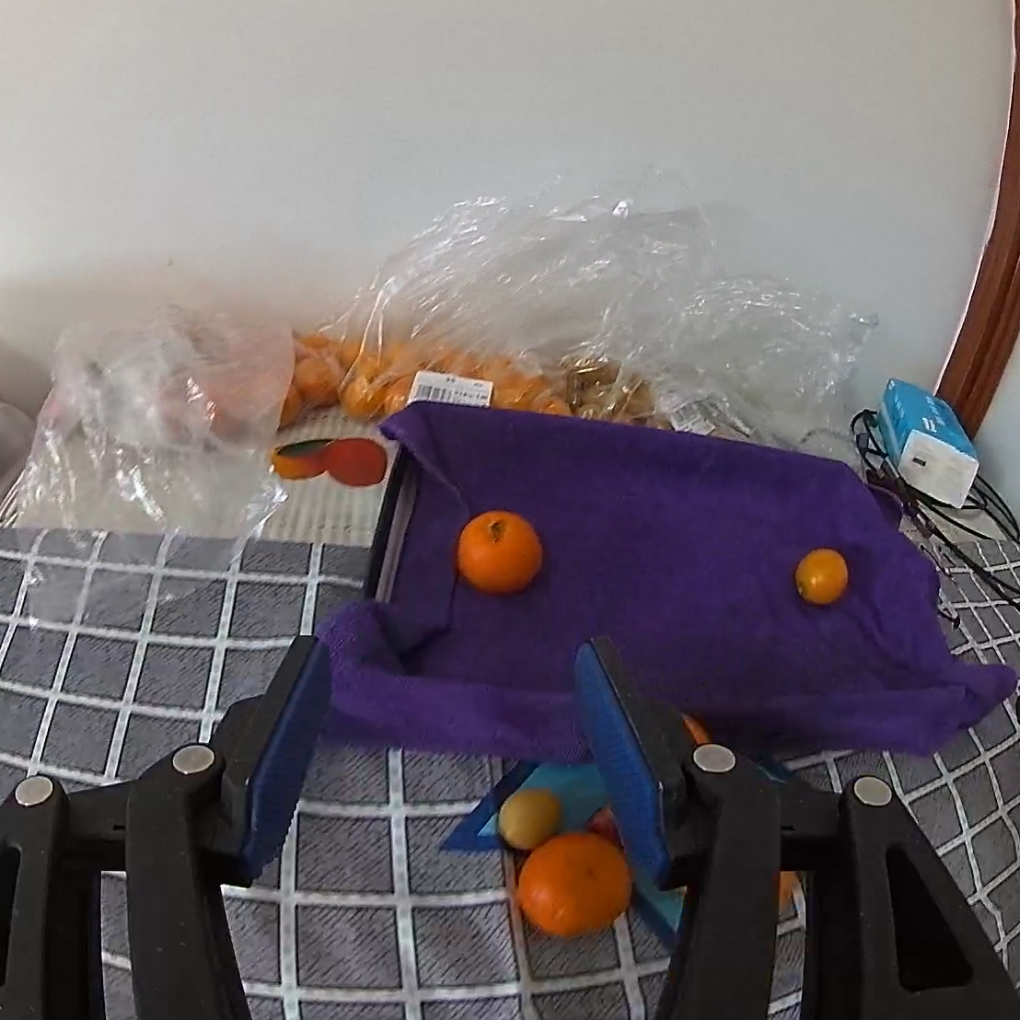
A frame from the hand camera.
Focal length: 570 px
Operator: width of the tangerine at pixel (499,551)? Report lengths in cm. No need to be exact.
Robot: ~4 cm
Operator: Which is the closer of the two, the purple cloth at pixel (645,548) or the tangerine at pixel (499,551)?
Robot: The tangerine
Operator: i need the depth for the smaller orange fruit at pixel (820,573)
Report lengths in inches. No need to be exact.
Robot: ~11 in
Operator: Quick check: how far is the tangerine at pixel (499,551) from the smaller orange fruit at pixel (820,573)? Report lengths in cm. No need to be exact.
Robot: ~19 cm
